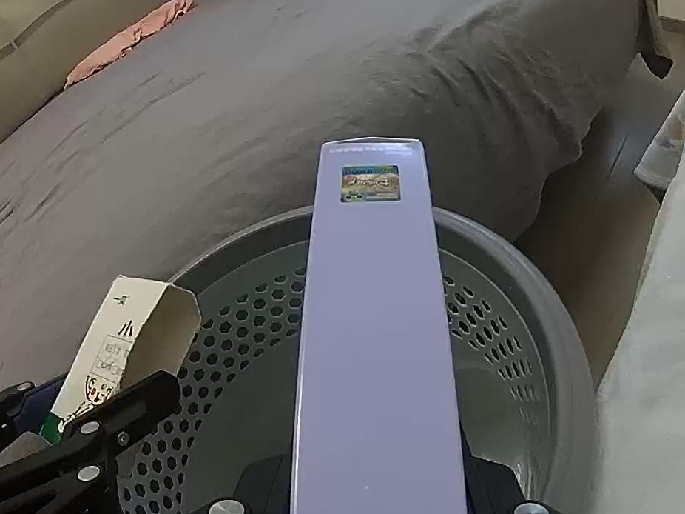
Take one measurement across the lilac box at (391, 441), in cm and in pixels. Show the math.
True size ≈ 3.2 cm
Edges: (295, 444), (459, 439)
Apparent size = sqrt((459 - 295)^2 + (444 - 439)^2) = 164 px
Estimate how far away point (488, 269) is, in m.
0.210
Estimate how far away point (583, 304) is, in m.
0.710
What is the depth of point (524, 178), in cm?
53.3
